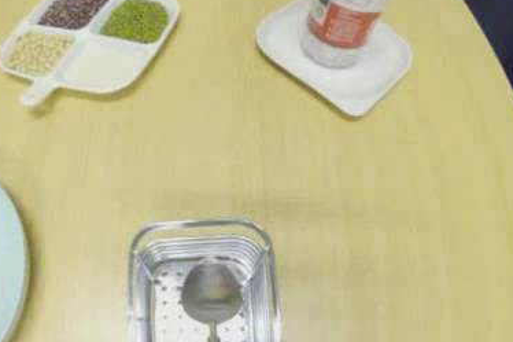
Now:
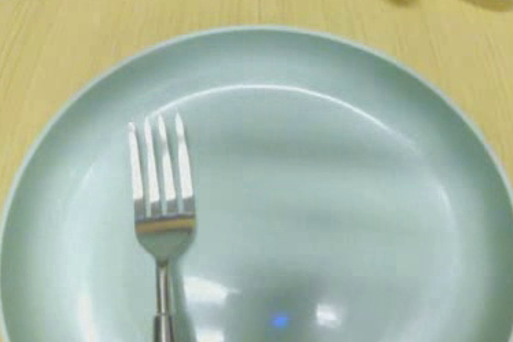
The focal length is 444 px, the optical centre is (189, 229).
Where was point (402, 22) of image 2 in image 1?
[35, 130]
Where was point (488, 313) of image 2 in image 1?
[18, 306]
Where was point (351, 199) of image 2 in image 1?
out of view
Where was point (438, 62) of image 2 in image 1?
[44, 155]
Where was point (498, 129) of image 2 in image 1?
[71, 195]
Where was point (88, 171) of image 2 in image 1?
out of view
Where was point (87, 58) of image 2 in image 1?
out of view
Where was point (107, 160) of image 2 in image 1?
out of view
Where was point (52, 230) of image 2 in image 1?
out of view
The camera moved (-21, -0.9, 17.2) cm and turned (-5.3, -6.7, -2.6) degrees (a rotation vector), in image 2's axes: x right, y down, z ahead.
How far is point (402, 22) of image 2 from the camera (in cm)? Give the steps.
Same point in image 1: (35, 130)
Lens distortion: too large to triangulate
Estimated depth ≈ 20.1 cm
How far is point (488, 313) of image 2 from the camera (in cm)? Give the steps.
Same point in image 1: (18, 306)
Lens distortion: too large to triangulate
Estimated depth ≈ 14.5 cm
